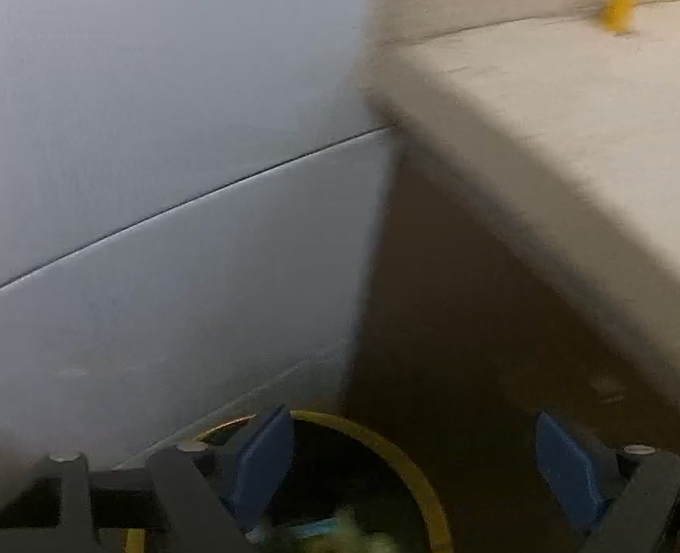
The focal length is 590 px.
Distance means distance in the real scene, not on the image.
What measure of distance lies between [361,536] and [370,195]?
0.316m

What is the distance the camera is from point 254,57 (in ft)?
0.901

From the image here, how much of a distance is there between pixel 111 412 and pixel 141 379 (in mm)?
36

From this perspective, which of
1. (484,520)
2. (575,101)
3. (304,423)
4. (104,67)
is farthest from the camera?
(484,520)

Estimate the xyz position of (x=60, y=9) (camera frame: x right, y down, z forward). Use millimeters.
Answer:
(-114, -104, 197)

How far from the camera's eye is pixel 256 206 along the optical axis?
0.355m

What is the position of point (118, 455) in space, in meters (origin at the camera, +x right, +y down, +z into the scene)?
(-0.185, 0.144, 0.442)

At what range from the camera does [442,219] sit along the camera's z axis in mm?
373

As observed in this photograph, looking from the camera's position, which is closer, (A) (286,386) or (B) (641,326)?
(B) (641,326)

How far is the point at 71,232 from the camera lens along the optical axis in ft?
0.910

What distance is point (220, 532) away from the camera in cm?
7.3

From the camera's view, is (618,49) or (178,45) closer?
(178,45)

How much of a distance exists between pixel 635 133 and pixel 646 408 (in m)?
0.151

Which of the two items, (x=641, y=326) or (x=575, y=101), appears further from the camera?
(x=575, y=101)

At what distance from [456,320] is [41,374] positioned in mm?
282

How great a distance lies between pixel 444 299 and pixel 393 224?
0.220 ft

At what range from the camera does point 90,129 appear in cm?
24.5

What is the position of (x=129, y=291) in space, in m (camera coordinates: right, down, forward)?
(-0.126, 0.009, 0.333)

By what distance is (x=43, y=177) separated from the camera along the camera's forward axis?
0.245 metres

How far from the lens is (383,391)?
0.567m

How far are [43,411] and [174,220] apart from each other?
162 millimetres

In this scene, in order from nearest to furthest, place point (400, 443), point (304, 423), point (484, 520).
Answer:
point (304, 423) → point (484, 520) → point (400, 443)

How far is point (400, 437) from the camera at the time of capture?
0.581 meters
